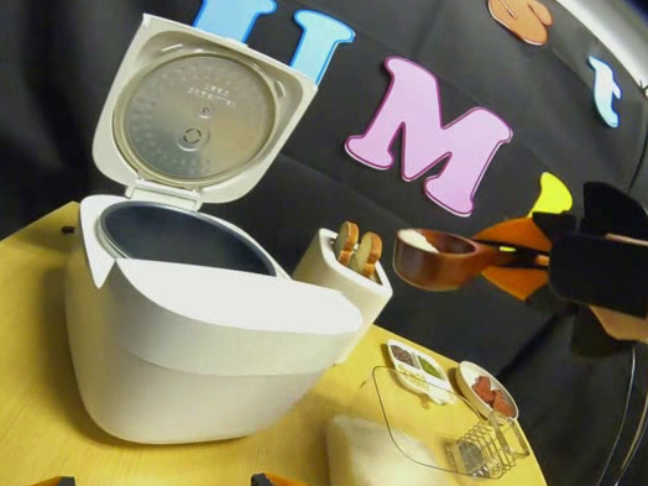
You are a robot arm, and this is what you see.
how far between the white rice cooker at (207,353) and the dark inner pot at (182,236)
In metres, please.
Roughly 0.257 metres.
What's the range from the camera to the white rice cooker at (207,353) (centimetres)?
Roughly 24.0 centimetres from the viewpoint.
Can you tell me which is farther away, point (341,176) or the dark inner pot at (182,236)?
Point (341,176).
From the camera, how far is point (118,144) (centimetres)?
40.2 centimetres, roughly.
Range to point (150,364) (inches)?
It's 9.1 inches away.
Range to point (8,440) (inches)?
Close to 8.0 inches.
